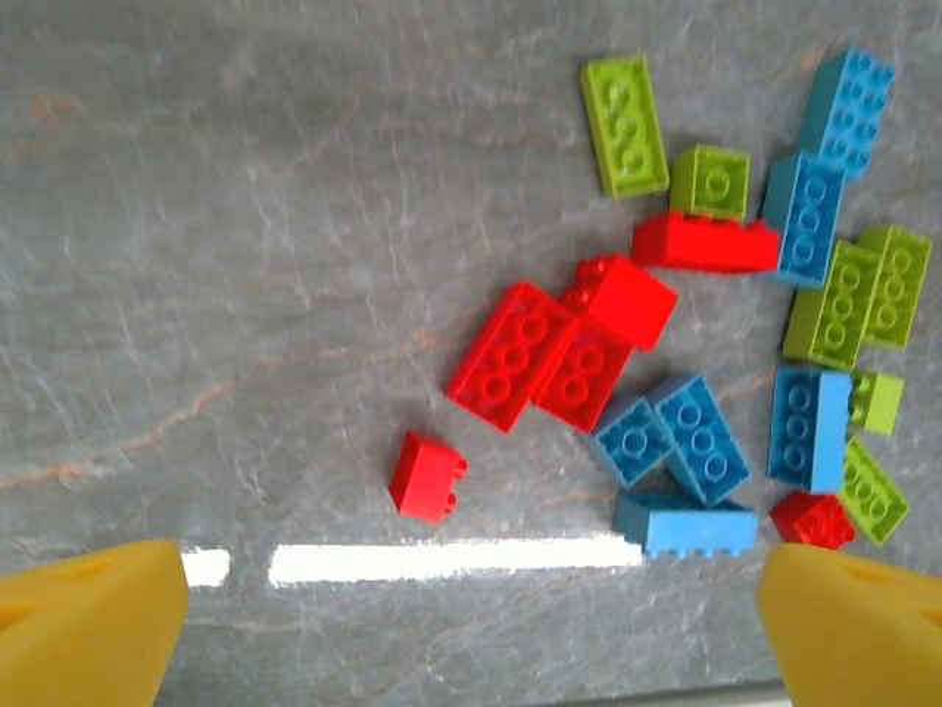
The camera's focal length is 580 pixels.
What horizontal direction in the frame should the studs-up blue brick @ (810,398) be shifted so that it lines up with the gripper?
left

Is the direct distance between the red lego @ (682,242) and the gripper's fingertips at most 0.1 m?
no

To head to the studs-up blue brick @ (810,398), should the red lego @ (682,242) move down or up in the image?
down

